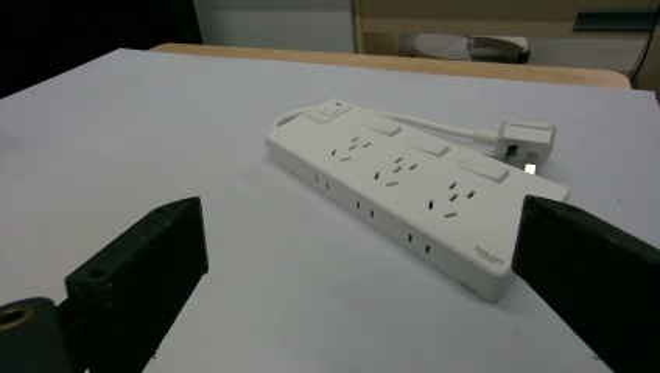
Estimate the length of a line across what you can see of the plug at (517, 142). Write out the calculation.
Actual size ≈ 3.6 cm
Edge pixels: (499, 138), (550, 151)
Size in pixels = √((550 - 499)² + (151 - 138)²) = 53 px
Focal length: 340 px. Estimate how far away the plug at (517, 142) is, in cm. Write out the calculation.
Distance from the camera = focal length × actual size / size in pixels = 340 × 3.6 / 53 = 23.1 cm
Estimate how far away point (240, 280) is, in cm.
21.1
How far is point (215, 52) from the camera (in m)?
0.63
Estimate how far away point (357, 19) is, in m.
1.45
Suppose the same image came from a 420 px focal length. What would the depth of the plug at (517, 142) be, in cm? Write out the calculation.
Distance from the camera = focal length × actual size / size in pixels = 420 × 3.6 / 53 = 28.5 cm
